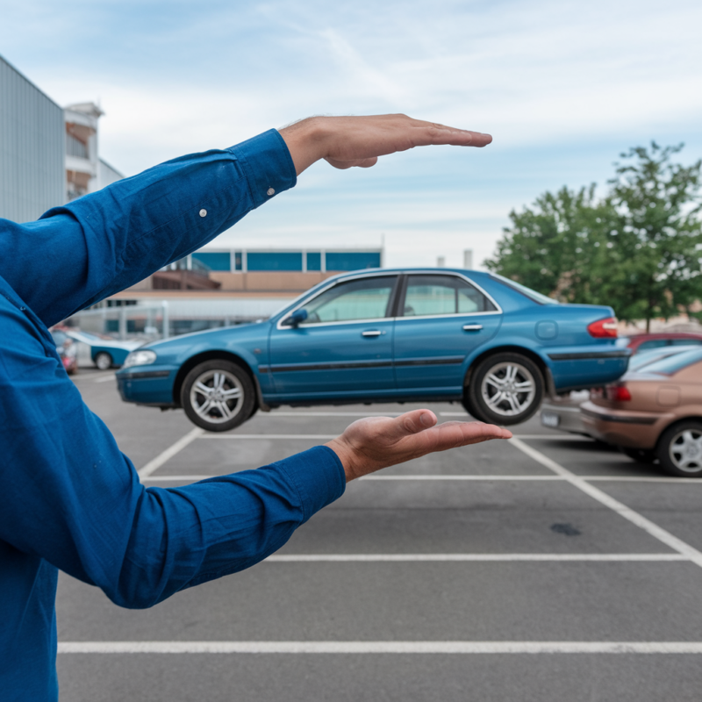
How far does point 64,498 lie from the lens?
57 centimetres

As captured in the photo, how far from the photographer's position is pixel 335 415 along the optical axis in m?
15.7

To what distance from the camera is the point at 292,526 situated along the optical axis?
677 millimetres

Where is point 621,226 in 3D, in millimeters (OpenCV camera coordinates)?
(8144, -3735, 20844)

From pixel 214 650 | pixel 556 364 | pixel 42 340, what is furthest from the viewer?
pixel 556 364

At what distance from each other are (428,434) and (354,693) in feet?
10.0

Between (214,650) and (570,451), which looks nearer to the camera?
(214,650)

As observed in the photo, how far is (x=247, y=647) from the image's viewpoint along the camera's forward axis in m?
3.85

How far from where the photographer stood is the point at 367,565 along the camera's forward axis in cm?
523

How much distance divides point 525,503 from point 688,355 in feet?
11.0

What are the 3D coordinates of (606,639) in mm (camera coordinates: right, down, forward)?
(1437, 1619, 3893)

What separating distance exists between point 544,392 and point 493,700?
3000 millimetres

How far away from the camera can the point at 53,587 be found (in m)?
0.78

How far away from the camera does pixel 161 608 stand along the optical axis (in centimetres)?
446

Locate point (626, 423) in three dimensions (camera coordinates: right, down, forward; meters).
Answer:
(3.37, 0.88, 8.47)

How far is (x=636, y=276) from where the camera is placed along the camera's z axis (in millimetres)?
18328

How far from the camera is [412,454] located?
28.6 inches

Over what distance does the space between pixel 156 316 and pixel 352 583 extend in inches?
1140

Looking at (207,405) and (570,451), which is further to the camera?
(570,451)

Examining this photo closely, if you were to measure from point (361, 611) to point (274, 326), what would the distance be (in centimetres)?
237

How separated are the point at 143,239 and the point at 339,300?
16.1ft

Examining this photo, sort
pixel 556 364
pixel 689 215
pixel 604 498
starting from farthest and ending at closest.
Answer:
1. pixel 689 215
2. pixel 604 498
3. pixel 556 364

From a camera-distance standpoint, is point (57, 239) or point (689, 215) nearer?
point (57, 239)
